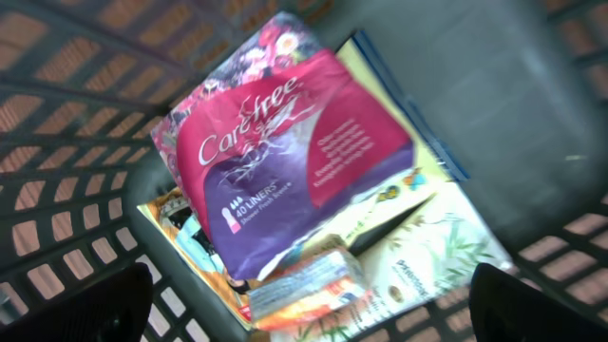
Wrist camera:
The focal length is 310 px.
Say how far the surface at (207, 234) is from the surface at (344, 95).
1. 50.4 cm
2. 104.7 cm
3. 24.2 cm
4. 11.7 cm
4
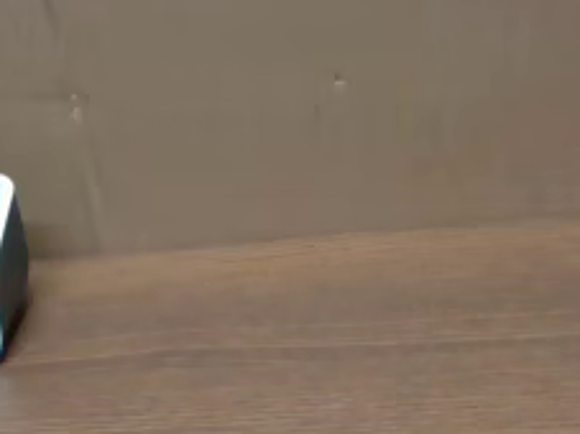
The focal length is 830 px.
Say how far the surface at (215, 34) is from the surface at (1, 29).
1. 24.9 cm
2. 40.2 cm
3. 65.0 cm
4. 15.4 cm
4
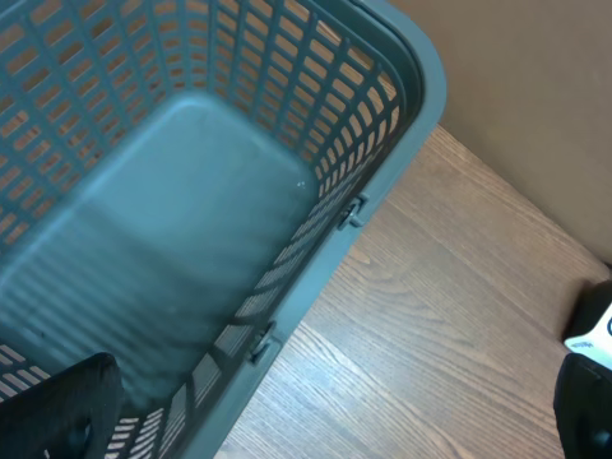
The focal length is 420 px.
Say how far the surface at (157, 251) is from the surface at (254, 107).
1. 2.2 cm
2. 4.8 cm
3. 10.0 cm
4. 21.2 cm
4
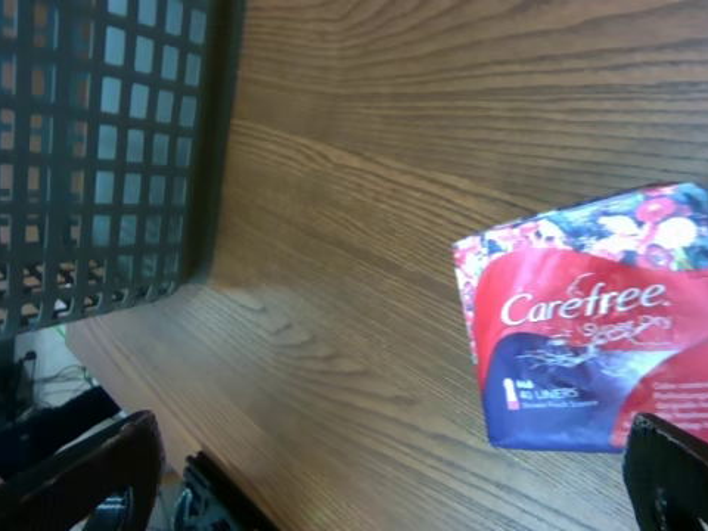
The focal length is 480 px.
Say how far the surface at (28, 44) is from the surface at (105, 71).
1. 3.0 cm
2. 5.1 cm
2
